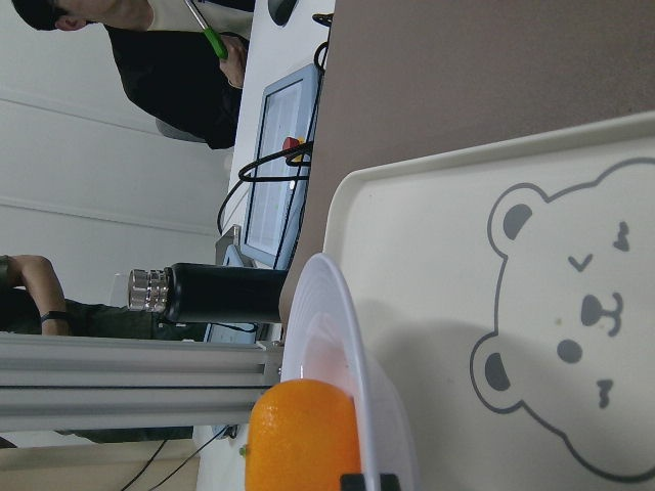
more remote of the spot at (580, 177) and the spot at (258, 83): the spot at (258, 83)
the tray near (461, 256) camera range: 24.9 cm
can see the orange: true
the spot at (463, 218) range from camera: 25.1 cm
